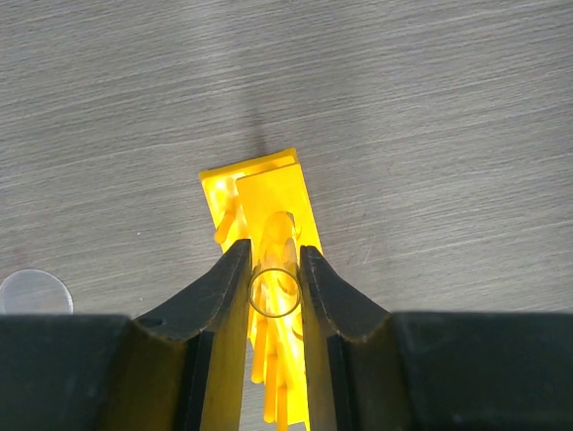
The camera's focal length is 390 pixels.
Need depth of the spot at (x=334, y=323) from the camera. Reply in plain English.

The spot at (x=334, y=323) has a depth from the camera of 2.9 in.

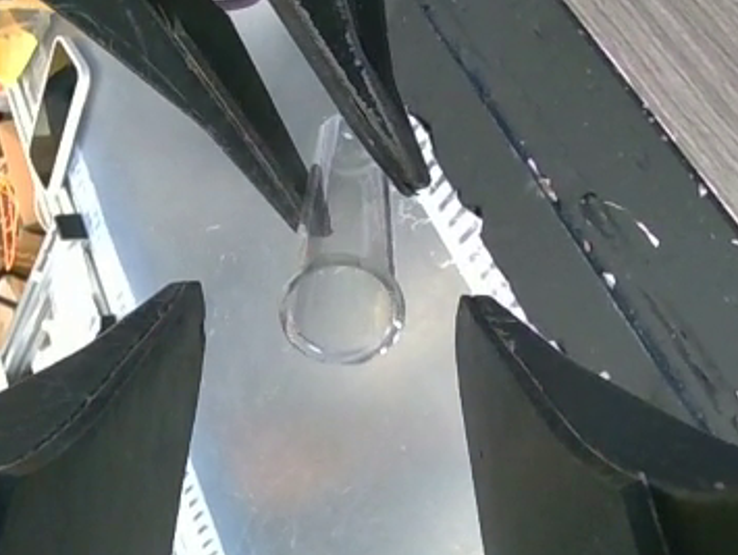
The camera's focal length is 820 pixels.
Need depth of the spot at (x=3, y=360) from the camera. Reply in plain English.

The spot at (x=3, y=360) has a depth from the camera of 37.2 in.

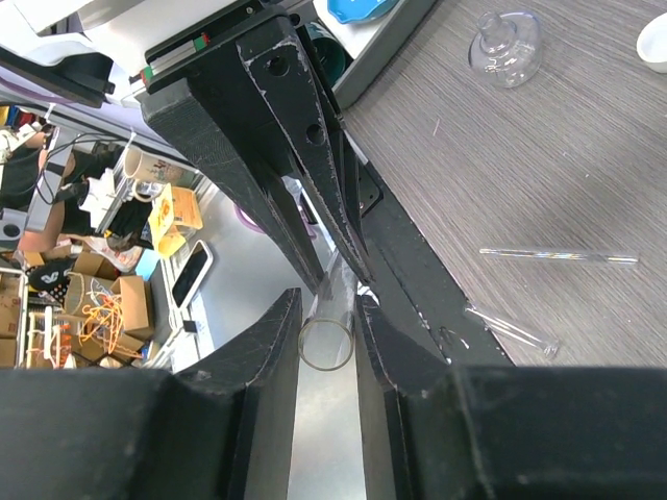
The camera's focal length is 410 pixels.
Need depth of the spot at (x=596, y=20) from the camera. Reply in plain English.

The spot at (x=596, y=20) has a depth from the camera of 16.7 in.

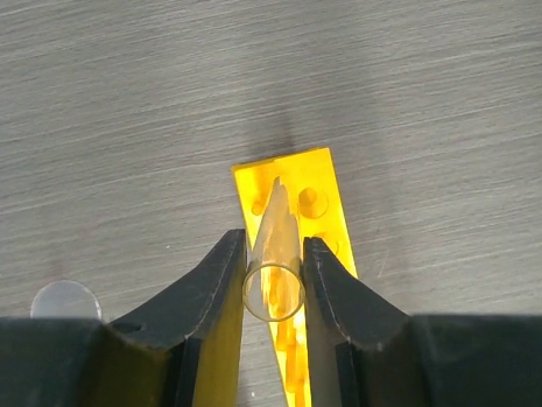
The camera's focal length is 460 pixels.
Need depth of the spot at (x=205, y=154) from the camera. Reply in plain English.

The spot at (x=205, y=154) has a depth from the camera of 15.8 in.

